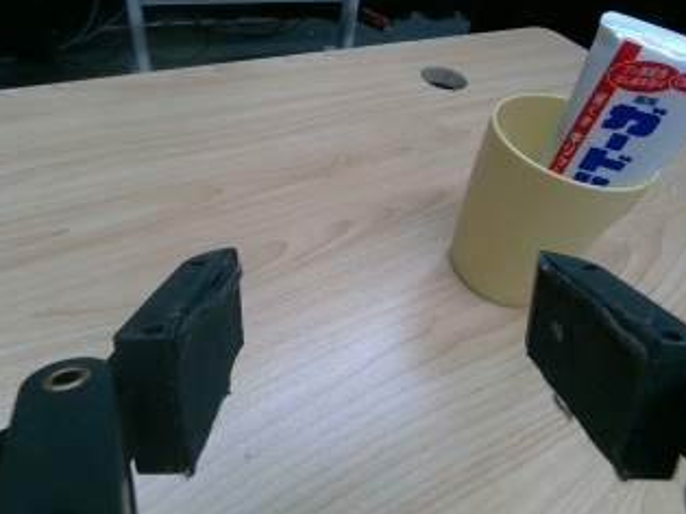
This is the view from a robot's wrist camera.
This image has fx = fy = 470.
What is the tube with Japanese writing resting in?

The tube is resting in a yellow cup.

Calculate the distance from the spot at pixel [680, 190] to the yellow mug at [519, 212]. Tell me briefly.

They're about 269 millimetres apart.

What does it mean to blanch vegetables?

Boil them briefly, then cool them quickly.

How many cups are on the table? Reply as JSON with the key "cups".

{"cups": 1}

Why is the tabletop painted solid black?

It isn't; it's light wood grain.

Does the yellow mug at [519, 212] fall at a range of less than 200 millimetres from the camera? (Y/N)

N

